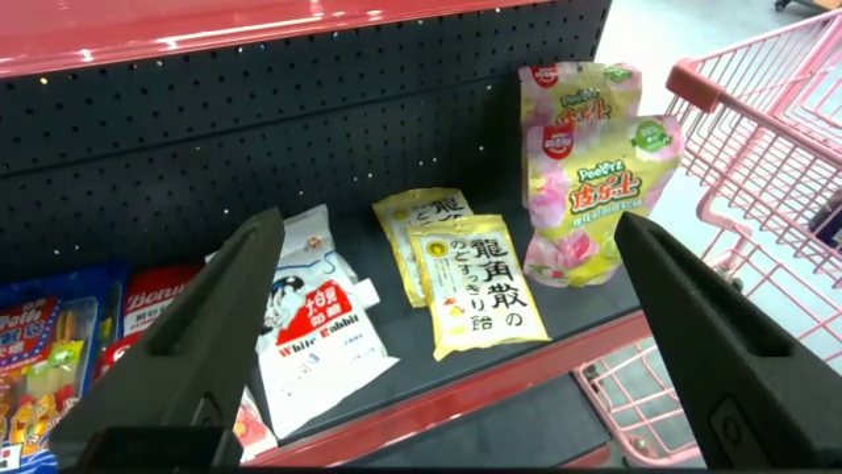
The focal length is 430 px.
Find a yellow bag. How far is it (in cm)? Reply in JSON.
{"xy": [480, 302], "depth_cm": 48.9}
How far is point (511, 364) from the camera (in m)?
0.473
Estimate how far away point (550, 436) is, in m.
0.775
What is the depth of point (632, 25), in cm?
249.5
